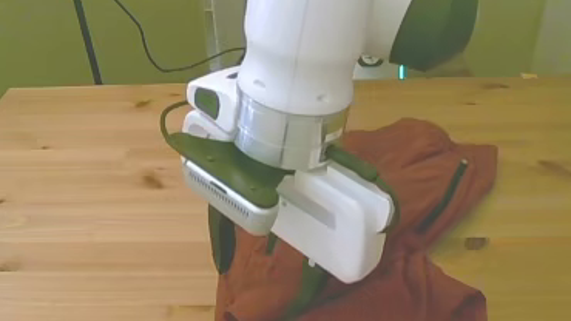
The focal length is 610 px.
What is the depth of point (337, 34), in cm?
39.6
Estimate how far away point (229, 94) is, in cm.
46.2
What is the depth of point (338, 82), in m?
0.426
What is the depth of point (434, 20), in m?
0.457
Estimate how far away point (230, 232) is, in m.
0.570
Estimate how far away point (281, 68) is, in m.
0.411
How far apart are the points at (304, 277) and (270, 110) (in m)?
0.156
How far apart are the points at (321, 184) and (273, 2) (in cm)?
13.9
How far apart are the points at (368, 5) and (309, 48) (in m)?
0.049
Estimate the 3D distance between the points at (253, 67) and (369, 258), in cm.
16.8
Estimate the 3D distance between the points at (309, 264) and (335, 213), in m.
0.069
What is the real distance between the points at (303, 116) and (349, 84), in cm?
4.4
